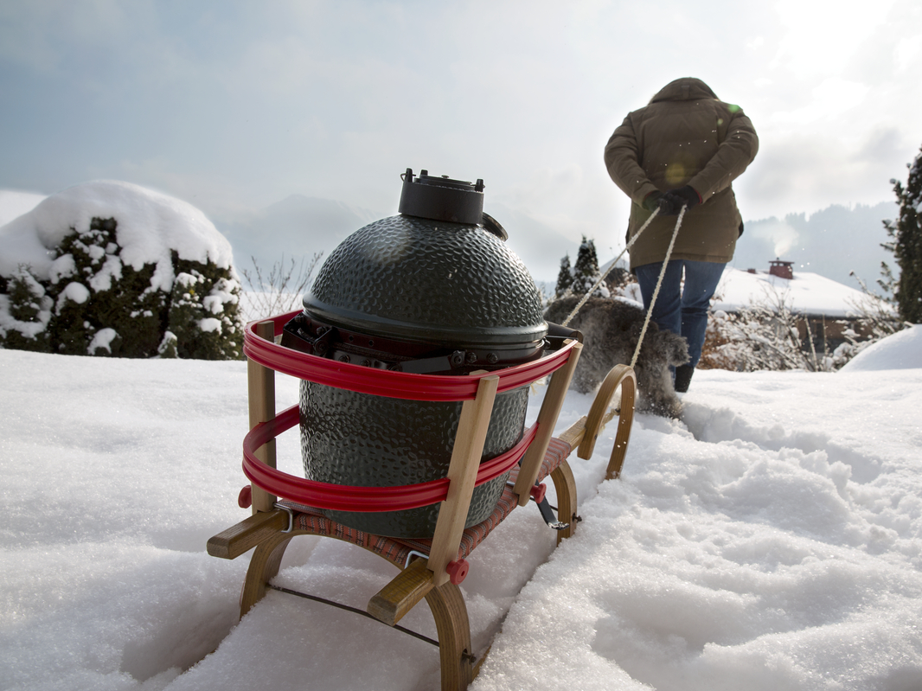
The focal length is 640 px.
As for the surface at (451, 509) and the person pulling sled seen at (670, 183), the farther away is the person pulling sled seen at (670, 183).
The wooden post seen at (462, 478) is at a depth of 3 feet.
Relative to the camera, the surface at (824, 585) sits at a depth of 5 feet.
